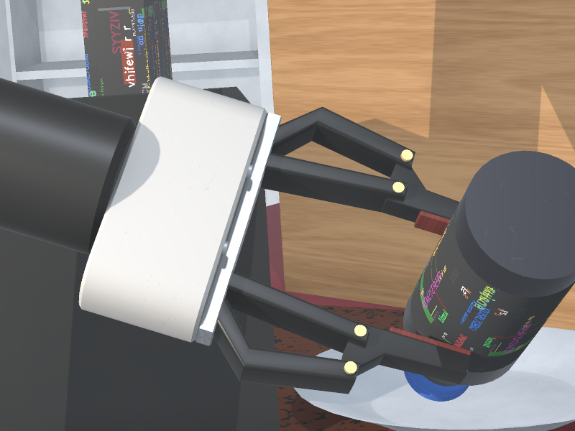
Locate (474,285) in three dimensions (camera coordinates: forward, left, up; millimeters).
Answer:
(529, -64, -24)

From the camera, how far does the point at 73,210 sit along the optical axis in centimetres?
55.9

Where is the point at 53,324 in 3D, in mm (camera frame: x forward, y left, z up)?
(970, 148, -69)

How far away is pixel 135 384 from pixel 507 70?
1.455 feet

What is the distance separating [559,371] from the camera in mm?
1117

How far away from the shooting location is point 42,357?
38.28 inches

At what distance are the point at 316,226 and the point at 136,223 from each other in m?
0.858

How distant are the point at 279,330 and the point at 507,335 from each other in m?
0.759

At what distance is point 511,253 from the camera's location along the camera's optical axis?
20.14 inches

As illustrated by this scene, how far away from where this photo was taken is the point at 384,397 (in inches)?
42.79

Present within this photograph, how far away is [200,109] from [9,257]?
40.5cm

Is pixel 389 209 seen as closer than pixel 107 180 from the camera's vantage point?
No

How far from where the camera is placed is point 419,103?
51.61 inches

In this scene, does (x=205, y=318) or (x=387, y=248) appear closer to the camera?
(x=205, y=318)

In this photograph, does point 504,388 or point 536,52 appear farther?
point 536,52

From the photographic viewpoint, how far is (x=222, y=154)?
578 mm

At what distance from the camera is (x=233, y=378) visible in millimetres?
988
